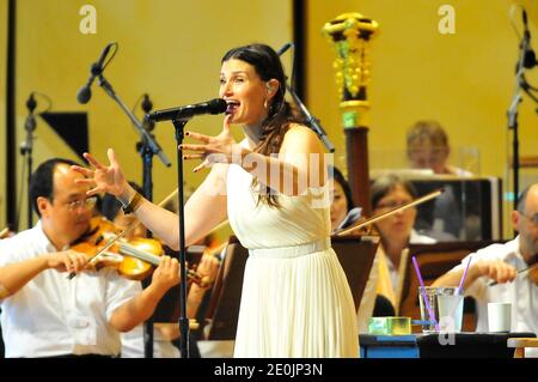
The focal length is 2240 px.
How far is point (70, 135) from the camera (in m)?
12.677
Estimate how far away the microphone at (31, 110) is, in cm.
1206.9
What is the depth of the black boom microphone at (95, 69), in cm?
967.3
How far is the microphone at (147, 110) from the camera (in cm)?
1062.3
